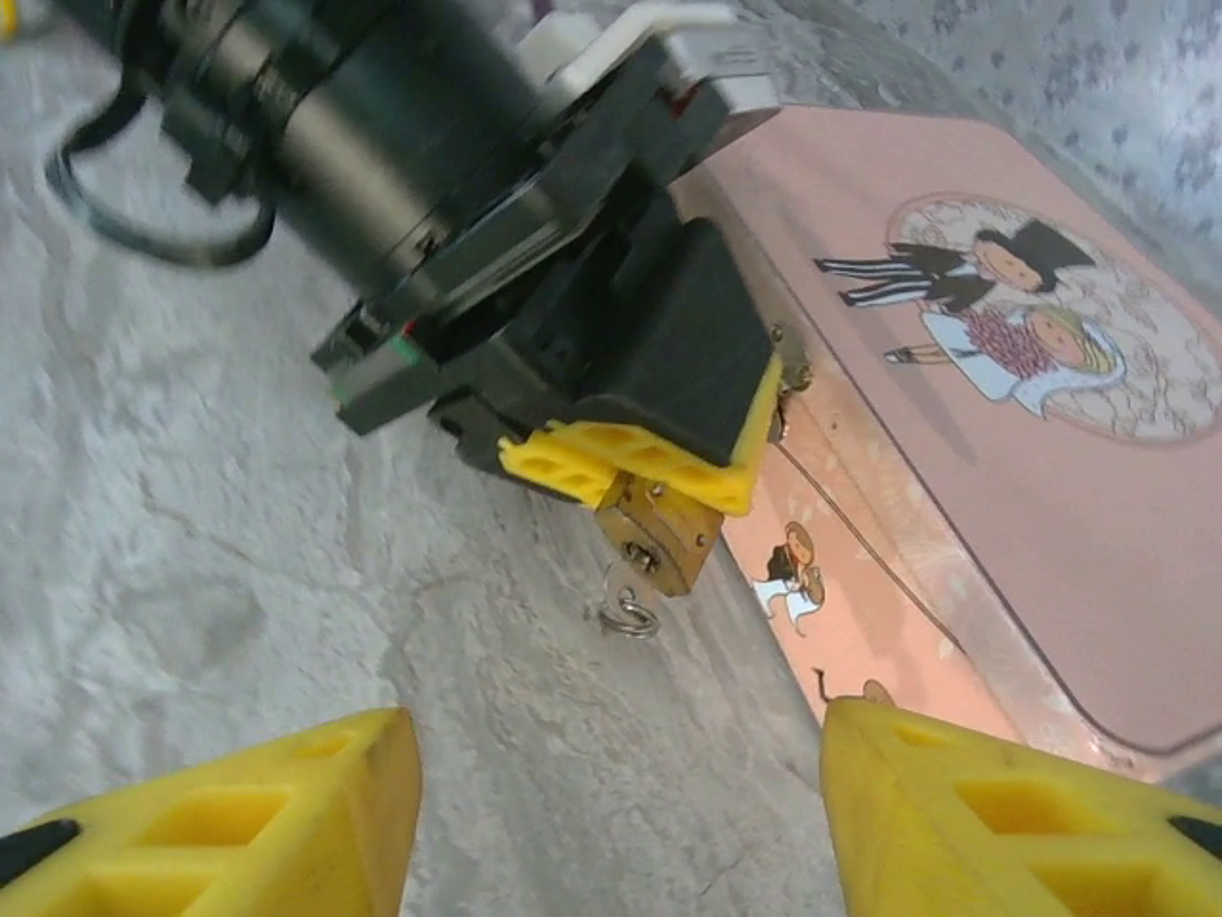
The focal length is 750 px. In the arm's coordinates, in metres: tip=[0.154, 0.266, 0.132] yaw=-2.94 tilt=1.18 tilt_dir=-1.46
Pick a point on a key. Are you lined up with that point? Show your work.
Key: pixel (629, 606)
Spot straight below the gripper: (518, 910)
Error right in the image ≈ 0.027 m
Error up in the image ≈ 0.084 m
Image right, in the arm's axes = (cos(yaw), sin(yaw)) = (cos(-2.94), sin(-2.94)) = (-0.980, -0.200)
Image up, in the arm's axes = (-sin(yaw), cos(yaw)) = (0.200, -0.980)
Move = error right × image right + error up × image up = 0.027 × (-0.980, -0.200) + 0.084 × (0.200, -0.980) = (-0.010, -0.088) m
New position = tip + move = (0.154, 0.266) + (-0.010, -0.088) = (0.144, 0.178) m
Length of the move = √((-0.010)² + (-0.088)²) = 0.089 m
Lined up (within 0.02 m)? 0.089 ≥ 0.02, so no
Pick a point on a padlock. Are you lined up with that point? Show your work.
Padlock: pixel (661, 537)
Spot straight below the gripper: (518, 910)
Error right in the image ≈ 0.018 m
Error up in the image ≈ 0.061 m
Image right, in the arm's axes = (cos(yaw), sin(yaw)) = (cos(-2.94), sin(-2.94)) = (-0.980, -0.200)
Image up, in the arm's axes = (-sin(yaw), cos(yaw)) = (0.200, -0.980)
Move = error right × image right + error up × image up = 0.018 × (-0.980, -0.200) + 0.061 × (0.200, -0.980) = (-0.005, -0.063) m
New position = tip + move = (0.154, 0.266) + (-0.005, -0.063) = (0.149, 0.203) m
Length of the move = √((-0.005)² + (-0.063)²) = 0.063 m
Lined up (within 0.02 m)? 0.063 ≥ 0.02, so no
